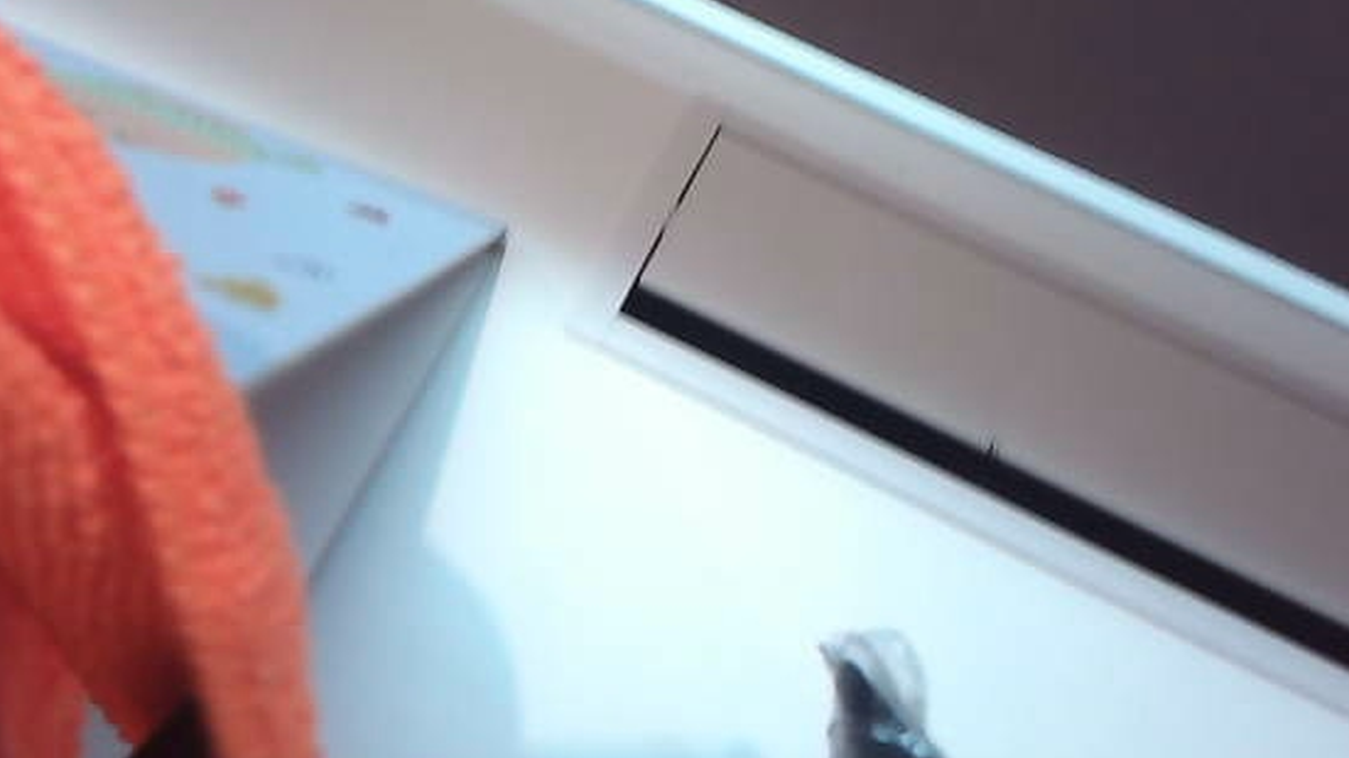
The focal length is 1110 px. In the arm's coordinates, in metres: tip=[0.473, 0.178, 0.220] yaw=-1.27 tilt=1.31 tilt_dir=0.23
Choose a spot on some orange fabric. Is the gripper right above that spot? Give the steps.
Orange fabric: pixel (79, 528)
Where the gripper would land: below the picture
Offset right in the picture ≈ -0.037 m
Offset up in the picture ≈ 0.004 m
Picture right, in the arm's axes = (cos(yaw), sin(yaw)) = (cos(-1.27), sin(-1.27)) = (0.296, -0.955)
Picture up, in the arm's axes = (-sin(yaw), cos(yaw)) = (0.955, 0.296)
Move = offset right × picture right + offset up × picture up = -0.037 × (0.296, -0.955) + 0.004 × (0.955, 0.296) = (-0.007, 0.037) m
Target = tip + move = (0.473, 0.178) + (-0.007, 0.037) = (0.466, 0.215) m
Length of the move = √((-0.007)² + 0.037²) = 0.038 m
Lined up (within 0.02 m)? 0.038 ≥ 0.02, so no
